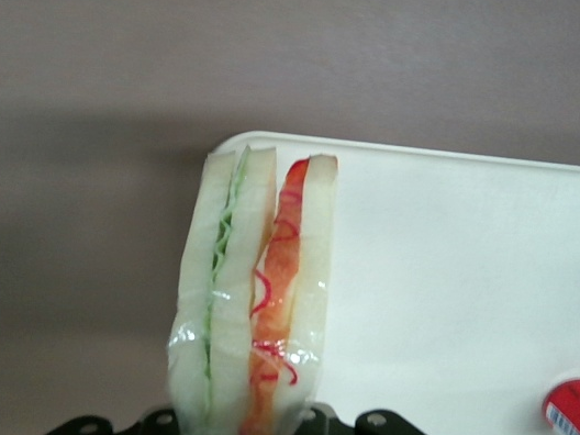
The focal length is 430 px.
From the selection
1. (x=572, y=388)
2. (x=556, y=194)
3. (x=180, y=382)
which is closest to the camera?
(x=180, y=382)

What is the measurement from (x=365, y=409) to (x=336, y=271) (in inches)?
4.71

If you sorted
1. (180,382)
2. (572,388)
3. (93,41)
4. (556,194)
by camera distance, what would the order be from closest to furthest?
(180,382) < (93,41) < (556,194) < (572,388)

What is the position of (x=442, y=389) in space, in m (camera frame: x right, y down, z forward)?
(0.119, 0.135, 0.327)

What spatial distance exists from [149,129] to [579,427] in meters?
0.361

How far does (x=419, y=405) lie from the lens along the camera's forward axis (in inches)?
13.03

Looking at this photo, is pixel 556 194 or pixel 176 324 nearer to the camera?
pixel 176 324

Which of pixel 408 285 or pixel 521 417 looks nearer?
pixel 408 285

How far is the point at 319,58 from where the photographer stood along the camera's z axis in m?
0.259

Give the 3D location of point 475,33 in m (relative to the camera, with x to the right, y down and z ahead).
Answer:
(0.113, -0.113, 0.257)

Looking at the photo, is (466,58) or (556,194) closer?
(466,58)

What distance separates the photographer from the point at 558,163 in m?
0.281

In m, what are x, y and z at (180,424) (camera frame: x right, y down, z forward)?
(-0.027, 0.052, 0.106)

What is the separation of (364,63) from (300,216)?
17.4 cm

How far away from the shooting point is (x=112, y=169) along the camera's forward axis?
0.275m

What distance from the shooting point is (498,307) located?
0.309 meters

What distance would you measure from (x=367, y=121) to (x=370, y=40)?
48 millimetres

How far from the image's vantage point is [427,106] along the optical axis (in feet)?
0.881

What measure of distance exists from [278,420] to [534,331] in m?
0.285

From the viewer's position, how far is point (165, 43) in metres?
0.255

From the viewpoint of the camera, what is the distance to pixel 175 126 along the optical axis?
0.269m

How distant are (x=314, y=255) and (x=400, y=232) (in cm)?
18.8

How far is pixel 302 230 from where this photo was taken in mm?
119
